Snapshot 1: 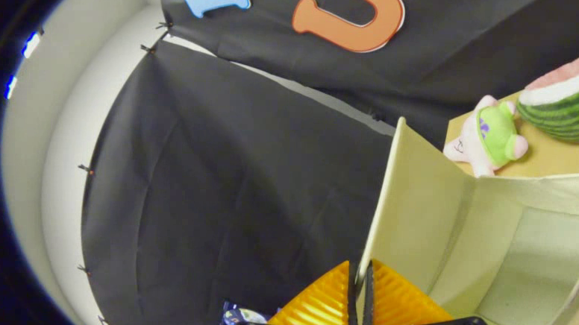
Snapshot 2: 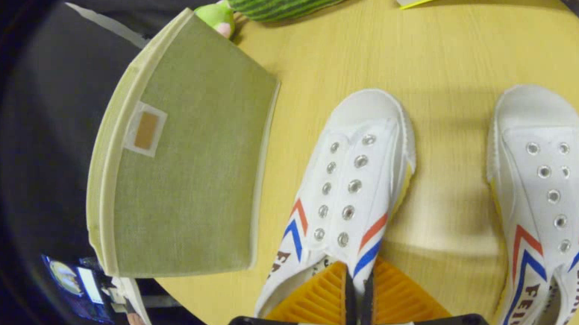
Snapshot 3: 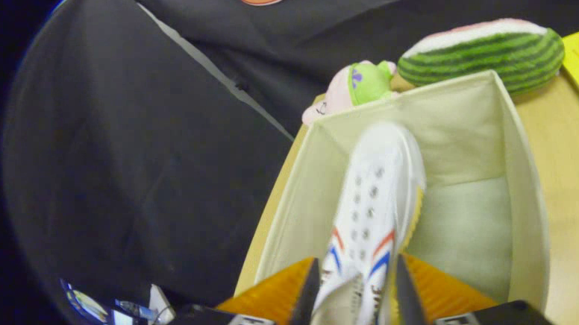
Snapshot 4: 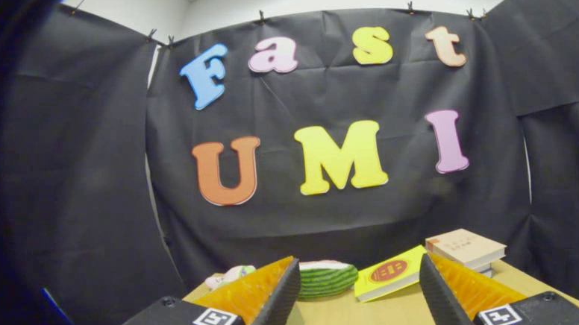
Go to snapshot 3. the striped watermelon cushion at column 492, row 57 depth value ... 205 mm
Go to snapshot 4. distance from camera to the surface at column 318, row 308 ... 517 mm
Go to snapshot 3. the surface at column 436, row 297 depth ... 73 mm
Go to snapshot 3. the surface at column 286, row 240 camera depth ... 200 mm
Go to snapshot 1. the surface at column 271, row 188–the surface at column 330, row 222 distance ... 291 mm
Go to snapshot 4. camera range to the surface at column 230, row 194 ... 1045 mm
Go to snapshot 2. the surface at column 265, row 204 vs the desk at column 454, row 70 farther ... The surface at column 265, row 204
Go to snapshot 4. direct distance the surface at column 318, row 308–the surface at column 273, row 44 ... 1286 mm
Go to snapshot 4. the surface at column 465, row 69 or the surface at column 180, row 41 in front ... The surface at column 465, row 69
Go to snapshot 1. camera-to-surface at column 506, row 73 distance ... 382 mm
